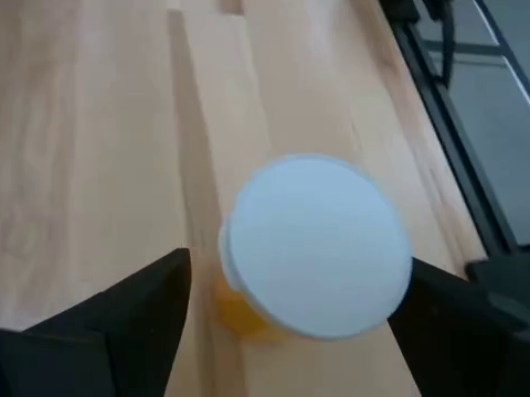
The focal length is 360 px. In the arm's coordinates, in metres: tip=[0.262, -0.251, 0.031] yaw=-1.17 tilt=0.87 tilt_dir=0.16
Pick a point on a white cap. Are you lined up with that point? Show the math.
White cap: pixel (316, 251)
Spot straight below the gripper: (287, 264)
Offset right in the image ≈ -0.007 m (measured parallel to the ground, though from here the point appears right of the landing spot)
Offset up in the image ≈ -0.008 m (measured parallel to the ground, though from here the point appears above the landing spot)
Image right, in the arm's axes = (cos(yaw), sin(yaw)) = (cos(-1.17), sin(-1.17)) = (0.390, -0.921)
Image up, in the arm's axes = (-sin(yaw), cos(yaw)) = (0.921, 0.390)
Move = offset right * image right + offset up * image up = -0.007 * (0.390, -0.921) + (-0.008) * (0.921, 0.390) = (-0.010, 0.003) m
Goal = tip + move = (0.262, -0.251) + (-0.010, 0.003) = (0.252, -0.248) m
Distance to move = sqrt((-0.010)^2 + 0.003^2) = 0.010 m
Lined up (within 0.02 m)? 0.010 < 0.02, so yes
